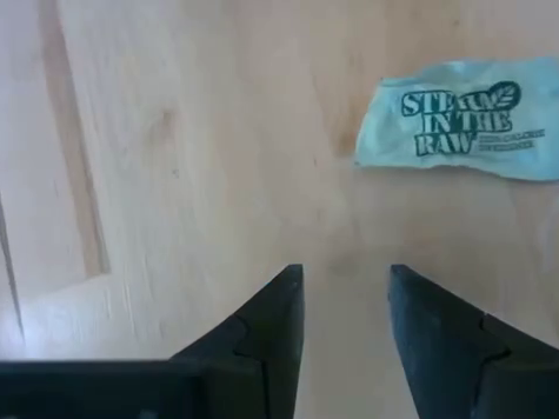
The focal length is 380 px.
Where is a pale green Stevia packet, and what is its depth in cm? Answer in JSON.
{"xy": [486, 115], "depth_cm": 10.3}
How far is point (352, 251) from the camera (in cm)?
11.0
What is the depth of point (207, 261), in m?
0.12
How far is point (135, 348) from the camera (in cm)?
12.6
